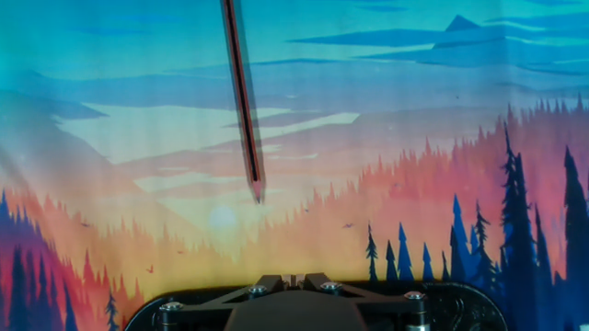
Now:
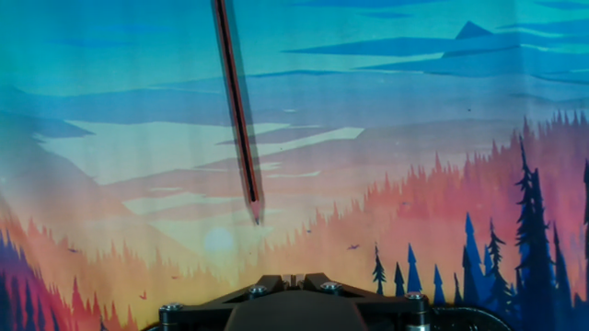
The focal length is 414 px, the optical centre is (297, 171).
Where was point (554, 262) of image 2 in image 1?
[535, 241]
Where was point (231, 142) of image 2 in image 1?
[235, 125]
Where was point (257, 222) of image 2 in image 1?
[258, 201]
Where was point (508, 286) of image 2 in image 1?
[493, 264]
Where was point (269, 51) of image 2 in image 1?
[272, 41]
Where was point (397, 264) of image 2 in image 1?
[388, 242]
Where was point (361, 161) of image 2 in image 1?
[356, 144]
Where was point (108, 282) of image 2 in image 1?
[118, 255]
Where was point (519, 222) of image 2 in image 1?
[503, 203]
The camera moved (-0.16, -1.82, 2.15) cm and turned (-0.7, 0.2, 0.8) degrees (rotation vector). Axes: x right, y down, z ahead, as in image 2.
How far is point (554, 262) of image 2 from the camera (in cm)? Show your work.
Same point in image 1: (535, 241)
Lens distortion: small
Without the rotation = (535, 241) rotated by (0.7, -0.2, -0.8) degrees = (534, 232)
Shift in y = 232 - 262 = -30 px
Pixels from centre = 232 - 171 = 61 px
Depth = (focal length * move down - pixels from centre * move ahead) / shift = (414 * (-1.82) - 61 * 2.15) / (-30) = (-753.48 - 131.15) / (-30) = -884.63 / (-30) = 29.5 cm
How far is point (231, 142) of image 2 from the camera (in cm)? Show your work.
Same point in image 1: (235, 125)
Lens distortion: small
Without the rotation = (235, 125) rotated by (0.7, -0.2, -0.8) degrees = (233, 121)
Shift in y = 121 - 142 = -21 px
Pixels from centre = 121 - 171 = -50 px
Depth = (focal length * move down - pixels from centre * move ahead) / shift = (414 * (-1.82) - (-50) * 2.15) / (-21) = (-753.48 - (-107.5)) / (-21) = -645.98 / (-21) = 30.8 cm
